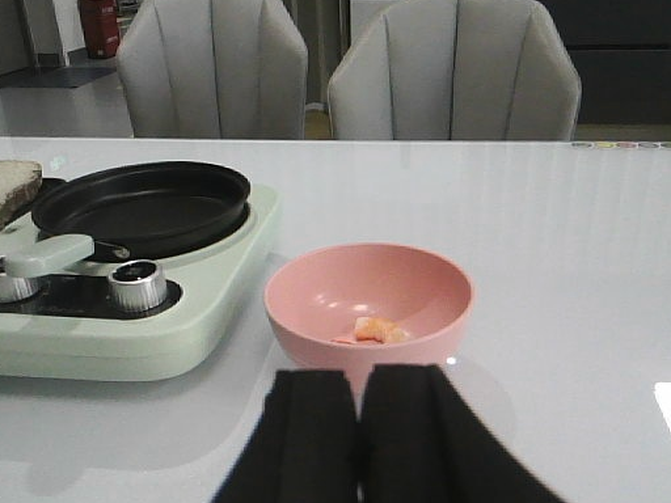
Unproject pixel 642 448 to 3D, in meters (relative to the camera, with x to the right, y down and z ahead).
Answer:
(0.168, 0.108, 0.356)

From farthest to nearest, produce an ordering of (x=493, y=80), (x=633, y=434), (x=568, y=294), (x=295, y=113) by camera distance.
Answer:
(x=295, y=113) → (x=493, y=80) → (x=568, y=294) → (x=633, y=434)

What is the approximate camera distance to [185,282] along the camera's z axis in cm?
41.9

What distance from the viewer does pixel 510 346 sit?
0.446 m

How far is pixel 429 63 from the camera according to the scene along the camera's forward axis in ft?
4.273

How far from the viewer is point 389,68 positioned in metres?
1.299

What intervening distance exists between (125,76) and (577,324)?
146.8cm

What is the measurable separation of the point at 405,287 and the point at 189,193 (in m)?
0.230

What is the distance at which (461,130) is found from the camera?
4.318ft

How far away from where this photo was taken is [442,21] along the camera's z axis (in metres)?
1.297

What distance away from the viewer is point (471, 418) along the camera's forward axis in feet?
0.305

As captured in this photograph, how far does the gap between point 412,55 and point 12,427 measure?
3.584 ft

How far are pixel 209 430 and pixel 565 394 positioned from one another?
217mm

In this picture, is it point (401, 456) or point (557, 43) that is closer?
point (401, 456)

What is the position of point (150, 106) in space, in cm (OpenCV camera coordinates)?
(-48.6, -38.0, 169.9)

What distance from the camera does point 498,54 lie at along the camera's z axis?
1.254m

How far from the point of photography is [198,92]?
176.8 centimetres

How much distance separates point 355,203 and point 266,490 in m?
0.619

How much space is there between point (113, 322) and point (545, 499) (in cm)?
34.2

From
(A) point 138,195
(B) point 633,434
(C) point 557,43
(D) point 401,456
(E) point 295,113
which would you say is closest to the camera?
(D) point 401,456

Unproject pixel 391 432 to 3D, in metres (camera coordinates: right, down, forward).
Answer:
(0.008, 0.026, 0.094)

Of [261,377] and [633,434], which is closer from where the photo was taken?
[633,434]
